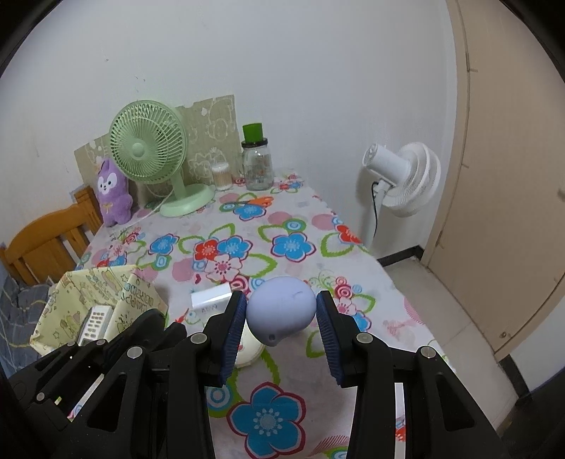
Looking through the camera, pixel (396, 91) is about 61.2 cm away.
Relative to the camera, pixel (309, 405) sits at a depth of 18.3 cm.
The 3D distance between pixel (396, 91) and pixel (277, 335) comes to 93.7 cm.
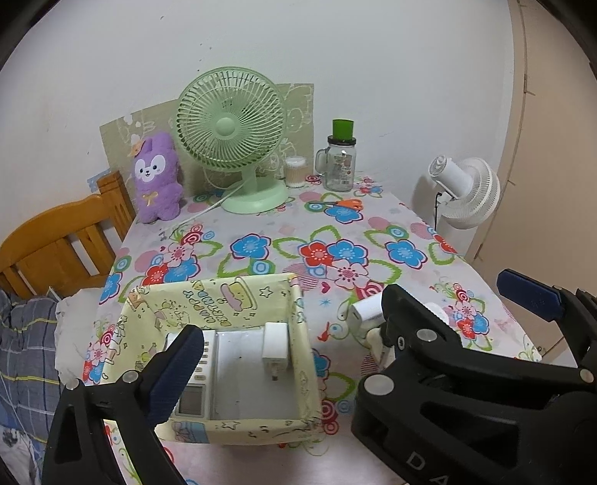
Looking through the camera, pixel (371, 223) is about 48.3 cm away.
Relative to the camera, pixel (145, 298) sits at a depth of 22.6 cm.
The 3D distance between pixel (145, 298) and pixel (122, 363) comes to 8.4 cm.
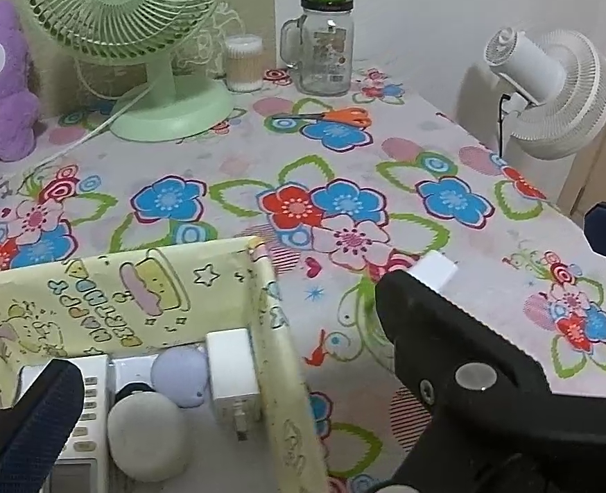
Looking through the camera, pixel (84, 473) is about 18.6 cm away.
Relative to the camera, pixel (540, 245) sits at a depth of 37.1 cm.
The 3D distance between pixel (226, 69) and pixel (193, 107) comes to 11.3 cm.
